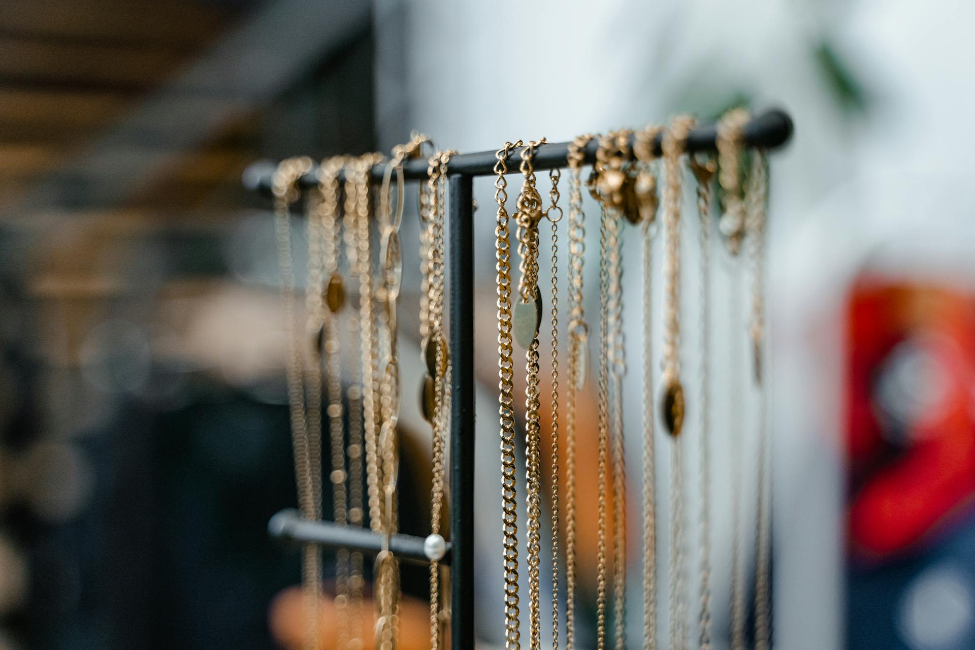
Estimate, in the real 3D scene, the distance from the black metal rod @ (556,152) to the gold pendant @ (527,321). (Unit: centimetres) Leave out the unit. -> 4.9
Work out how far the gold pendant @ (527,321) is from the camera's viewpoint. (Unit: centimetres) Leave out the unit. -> 32.3
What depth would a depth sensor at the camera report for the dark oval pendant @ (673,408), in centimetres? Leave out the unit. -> 29.9
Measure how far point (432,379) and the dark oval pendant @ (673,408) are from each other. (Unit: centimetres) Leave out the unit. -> 8.6
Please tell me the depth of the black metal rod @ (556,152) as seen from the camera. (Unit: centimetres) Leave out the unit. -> 31.1
